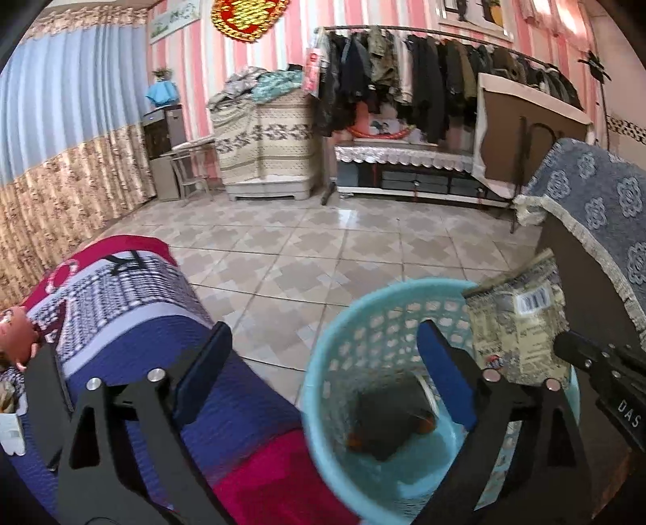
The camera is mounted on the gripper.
farther from camera (the spot at (x=188, y=195) vs the spot at (x=368, y=106))	The spot at (x=188, y=195)
farther from camera (the spot at (x=204, y=144) vs the spot at (x=418, y=285))	The spot at (x=204, y=144)
farther from camera (the spot at (x=126, y=241) vs the spot at (x=225, y=79))	The spot at (x=225, y=79)
